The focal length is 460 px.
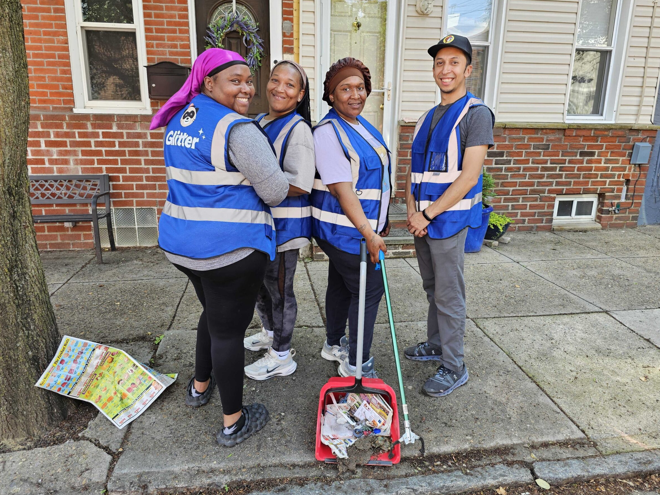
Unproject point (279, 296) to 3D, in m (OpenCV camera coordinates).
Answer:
(-0.31, 0.30, 2.83)

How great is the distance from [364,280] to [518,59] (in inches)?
195

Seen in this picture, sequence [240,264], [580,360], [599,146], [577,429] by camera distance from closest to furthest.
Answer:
[240,264], [577,429], [580,360], [599,146]

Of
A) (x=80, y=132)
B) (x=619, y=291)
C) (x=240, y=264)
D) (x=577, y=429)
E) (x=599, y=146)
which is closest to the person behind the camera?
(x=240, y=264)

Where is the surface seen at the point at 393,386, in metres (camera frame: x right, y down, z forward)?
(0.41, 0.89, 2.95)

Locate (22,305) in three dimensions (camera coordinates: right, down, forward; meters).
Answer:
(-1.54, 0.29, 2.32)

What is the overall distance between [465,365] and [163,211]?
85.6 inches

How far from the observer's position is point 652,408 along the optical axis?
9.01 ft

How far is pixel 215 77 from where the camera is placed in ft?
6.66

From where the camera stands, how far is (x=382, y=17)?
5.70m

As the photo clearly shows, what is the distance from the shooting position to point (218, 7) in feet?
17.6

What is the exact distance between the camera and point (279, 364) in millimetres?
3000

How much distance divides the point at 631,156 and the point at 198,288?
650 centimetres

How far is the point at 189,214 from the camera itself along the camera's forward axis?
6.60 feet

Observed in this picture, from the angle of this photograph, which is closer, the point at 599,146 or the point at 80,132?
the point at 80,132

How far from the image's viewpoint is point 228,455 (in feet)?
7.66

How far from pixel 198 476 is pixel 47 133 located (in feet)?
15.2

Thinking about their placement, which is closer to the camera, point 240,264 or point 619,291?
point 240,264

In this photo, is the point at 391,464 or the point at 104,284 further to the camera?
the point at 104,284

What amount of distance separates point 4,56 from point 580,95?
670cm

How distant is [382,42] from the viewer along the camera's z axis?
5.78 metres

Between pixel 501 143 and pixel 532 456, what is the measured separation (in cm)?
460

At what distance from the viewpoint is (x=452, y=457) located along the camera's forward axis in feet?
7.85
